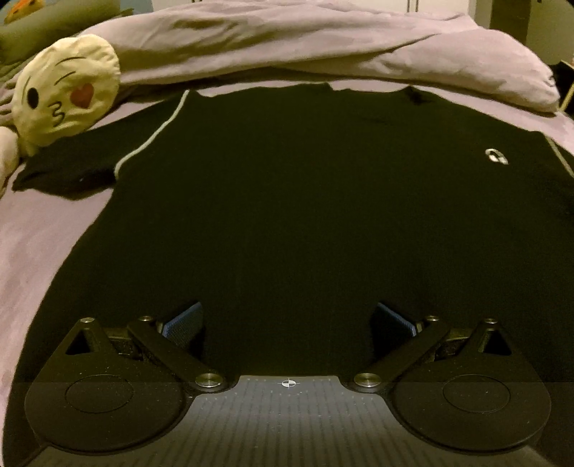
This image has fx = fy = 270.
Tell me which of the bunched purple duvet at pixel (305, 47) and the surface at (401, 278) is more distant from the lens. bunched purple duvet at pixel (305, 47)
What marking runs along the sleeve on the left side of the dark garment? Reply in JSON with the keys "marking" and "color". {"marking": "thin stripe", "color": "white"}
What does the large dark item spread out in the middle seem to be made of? It seems to be made of soft fabric.
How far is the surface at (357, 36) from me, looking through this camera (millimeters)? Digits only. 399
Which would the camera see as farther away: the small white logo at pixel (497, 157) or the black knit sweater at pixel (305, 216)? small white logo
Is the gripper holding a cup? No, the gripper isn't holding a cup.
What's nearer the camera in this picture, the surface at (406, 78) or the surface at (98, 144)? surface at (98, 144)
